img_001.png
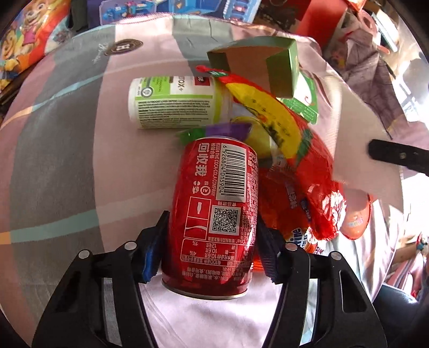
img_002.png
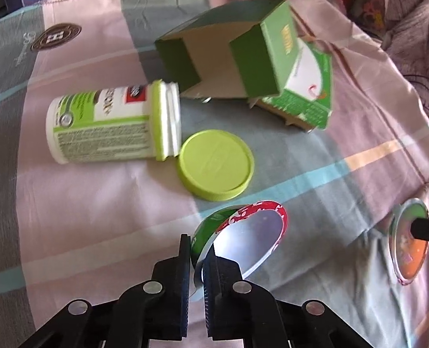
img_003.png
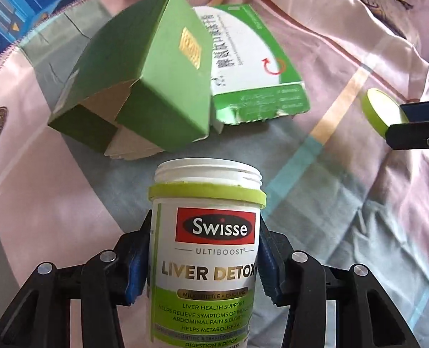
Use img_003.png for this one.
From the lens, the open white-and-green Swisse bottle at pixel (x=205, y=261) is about 7.3 centimetres away.
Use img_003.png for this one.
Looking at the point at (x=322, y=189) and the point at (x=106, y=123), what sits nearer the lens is the point at (x=106, y=123).
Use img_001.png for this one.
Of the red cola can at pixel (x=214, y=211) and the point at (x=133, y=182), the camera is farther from the point at (x=133, y=182).
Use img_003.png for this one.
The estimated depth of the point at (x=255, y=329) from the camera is 11.9 centimetres.
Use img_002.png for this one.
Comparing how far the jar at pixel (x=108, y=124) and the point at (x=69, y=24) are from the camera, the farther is the point at (x=69, y=24).
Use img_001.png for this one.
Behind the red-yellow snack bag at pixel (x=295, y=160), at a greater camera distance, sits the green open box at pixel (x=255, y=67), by 3.9 centimetres.
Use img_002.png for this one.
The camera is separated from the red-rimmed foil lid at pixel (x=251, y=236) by 12.8 centimetres.
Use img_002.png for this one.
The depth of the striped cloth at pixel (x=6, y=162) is 14.7 centimetres.
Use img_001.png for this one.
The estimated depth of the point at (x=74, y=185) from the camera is 11.6 centimetres.
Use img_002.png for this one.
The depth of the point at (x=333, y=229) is 17.3 centimetres.
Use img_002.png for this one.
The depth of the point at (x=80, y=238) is 13.3 centimetres.
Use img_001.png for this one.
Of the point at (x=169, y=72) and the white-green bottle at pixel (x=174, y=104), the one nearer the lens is the white-green bottle at pixel (x=174, y=104).
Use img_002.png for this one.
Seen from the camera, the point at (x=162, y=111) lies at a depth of 13.4 centimetres.
